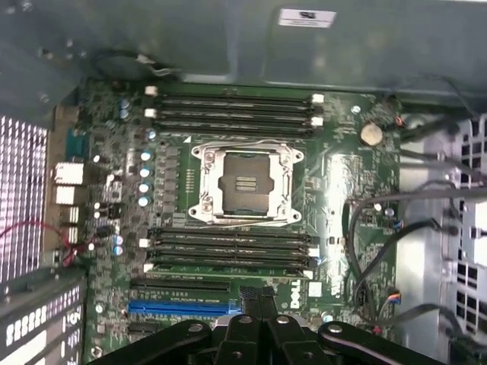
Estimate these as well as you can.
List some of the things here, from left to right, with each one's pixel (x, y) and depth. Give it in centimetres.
red wire: [46, 226], 24.5 cm
black RAM slot: [134, 328], 27.2 cm
blue PCIe slot: [135, 306], 26.9 cm
black RAM slot: [137, 284], 26.9 cm
black RAM slot: [157, 233], 27.3 cm
black cable: [158, 69], 26.1 cm
black RAM slot: [159, 125], 27.7 cm
black RAM slot: [162, 260], 27.6 cm
black RAM slot: [184, 251], 27.7 cm
green motherboard: [205, 192], 27.7 cm
black RAM slot: [240, 243], 27.7 cm
silver CPU socket: [249, 183], 27.9 cm
black RAM slot: [272, 101], 28.0 cm
black cable: [413, 80], 25.4 cm
black cable: [418, 310], 28.5 cm
black cable: [431, 223], 29.0 cm
black cable: [455, 211], 27.5 cm
black cable: [475, 174], 27.5 cm

